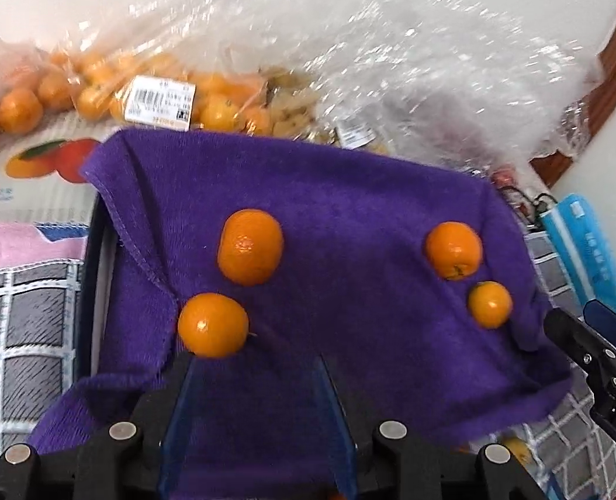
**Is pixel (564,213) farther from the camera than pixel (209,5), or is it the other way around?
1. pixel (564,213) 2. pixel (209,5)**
1

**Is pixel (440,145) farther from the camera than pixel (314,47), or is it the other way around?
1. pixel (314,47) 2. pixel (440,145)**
2

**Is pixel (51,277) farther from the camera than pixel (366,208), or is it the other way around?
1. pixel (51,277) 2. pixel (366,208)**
2

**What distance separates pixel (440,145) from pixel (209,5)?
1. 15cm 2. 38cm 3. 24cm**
3

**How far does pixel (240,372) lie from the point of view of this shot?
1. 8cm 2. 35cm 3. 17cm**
3

